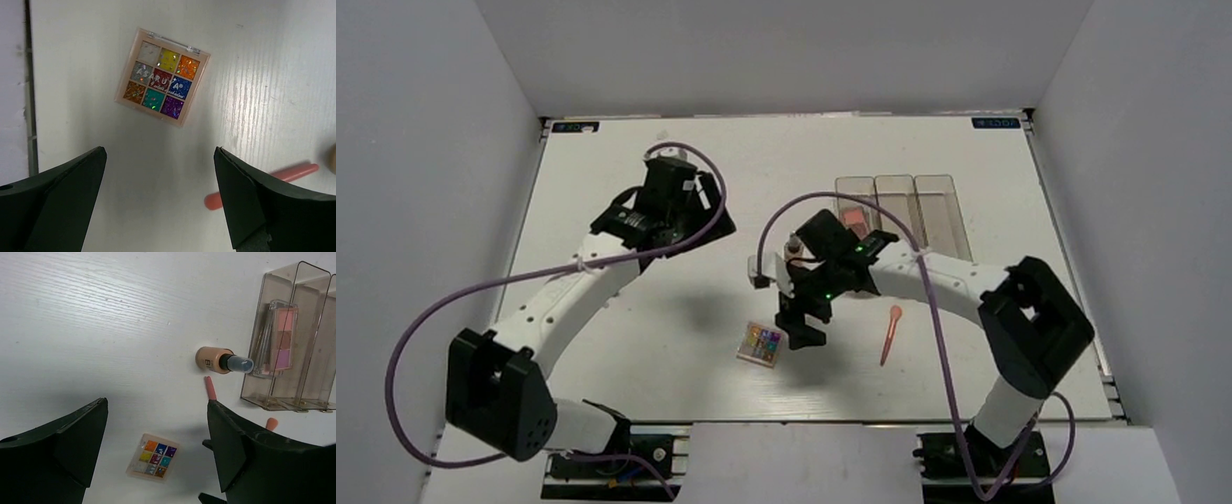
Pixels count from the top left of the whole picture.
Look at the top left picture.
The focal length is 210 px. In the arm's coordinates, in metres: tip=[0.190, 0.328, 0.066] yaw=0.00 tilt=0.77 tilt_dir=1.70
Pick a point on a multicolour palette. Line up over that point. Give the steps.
Multicolour palette: at (163, 77)
Going straight down, the gripper lands at: (168, 139)
Gap right in the picture ≈ -0.005 m
Gap up in the picture ≈ 0.058 m
Picture right, in the arm's axes = (cos(yaw), sin(yaw)) = (cos(0.00), sin(0.00)) = (1.000, 0.000)
Picture up, in the arm's axes = (-sin(yaw), cos(yaw)) = (0.000, 1.000)
Move = gap right * picture right + gap up * picture up = -0.005 * (1.000, 0.000) + 0.058 * (0.000, 1.000) = (-0.005, 0.058) m
Goal = tip + move = (0.190, 0.328) + (-0.005, 0.058) = (0.185, 0.386) m
Distance to move = sqrt((-0.005)^2 + 0.058^2) = 0.058 m
Lined up before the move (within 0.02 m)? 0.058 >= 0.02, so no
